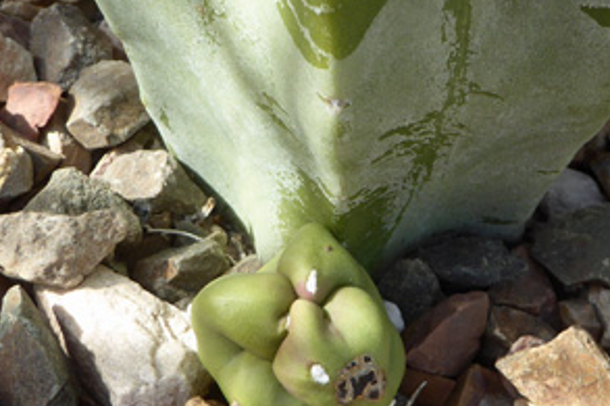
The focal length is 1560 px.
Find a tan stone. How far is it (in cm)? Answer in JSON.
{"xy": [575, 386], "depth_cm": 33.1}
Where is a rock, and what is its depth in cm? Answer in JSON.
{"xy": [128, 354], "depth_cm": 32.6}
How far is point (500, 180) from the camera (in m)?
0.342
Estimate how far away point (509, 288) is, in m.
0.356
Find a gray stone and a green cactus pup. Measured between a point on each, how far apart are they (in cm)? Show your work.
Gray stone: at (40, 244), depth ≈ 33.6 cm
Green cactus pup: at (300, 338), depth ≈ 30.7 cm
Offset in the image plane ≈ 5.9 cm
Depth offset = 33.6 − 30.7 = 2.9 cm
Total distance = √(offset in the image plane² + depth offset²) = √(5.9² + 2.9²) = 6.6 cm
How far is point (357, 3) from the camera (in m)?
0.274
